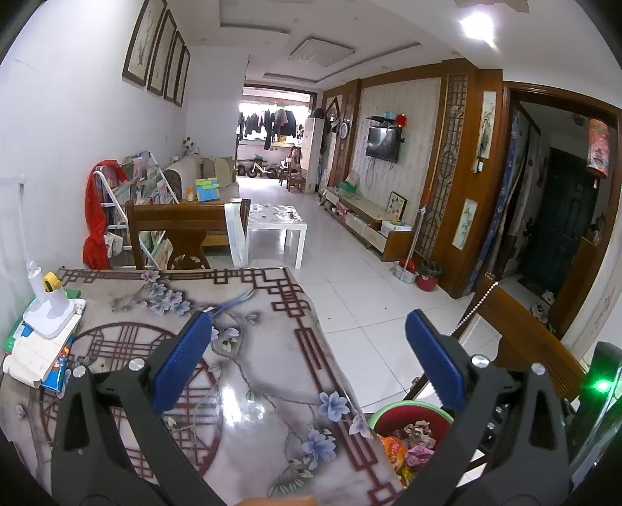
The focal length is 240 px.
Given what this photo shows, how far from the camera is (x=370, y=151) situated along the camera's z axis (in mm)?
3262

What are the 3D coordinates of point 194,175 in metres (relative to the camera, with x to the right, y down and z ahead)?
(-1.353, -0.810, 2.508)

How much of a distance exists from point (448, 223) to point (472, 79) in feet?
4.915

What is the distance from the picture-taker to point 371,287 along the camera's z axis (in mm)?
2068

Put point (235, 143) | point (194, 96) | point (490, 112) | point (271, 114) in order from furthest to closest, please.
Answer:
1. point (271, 114)
2. point (235, 143)
3. point (194, 96)
4. point (490, 112)

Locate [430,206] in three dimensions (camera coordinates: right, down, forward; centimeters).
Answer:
(126.6, -39.5, 226.0)

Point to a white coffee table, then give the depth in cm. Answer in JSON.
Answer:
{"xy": [278, 225], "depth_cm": 199.0}

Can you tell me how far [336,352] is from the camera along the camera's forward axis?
135.6 cm

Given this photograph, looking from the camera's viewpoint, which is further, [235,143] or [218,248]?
[235,143]

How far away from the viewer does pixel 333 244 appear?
2.857 metres

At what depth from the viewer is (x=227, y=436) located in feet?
0.887

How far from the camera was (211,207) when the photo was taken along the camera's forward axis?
2.221 feet

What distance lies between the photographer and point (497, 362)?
381 mm

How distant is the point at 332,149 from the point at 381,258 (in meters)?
2.714

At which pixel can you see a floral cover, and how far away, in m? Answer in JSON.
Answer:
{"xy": [248, 350], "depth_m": 0.451}

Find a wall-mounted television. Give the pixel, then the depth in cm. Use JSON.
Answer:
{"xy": [383, 144], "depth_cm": 294.7}

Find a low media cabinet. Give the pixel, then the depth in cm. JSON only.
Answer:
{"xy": [369, 228], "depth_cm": 280.0}

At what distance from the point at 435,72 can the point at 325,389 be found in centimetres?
298.4

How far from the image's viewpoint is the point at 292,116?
5.125m

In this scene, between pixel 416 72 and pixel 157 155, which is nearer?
pixel 157 155

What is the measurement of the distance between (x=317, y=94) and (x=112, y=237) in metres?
5.367
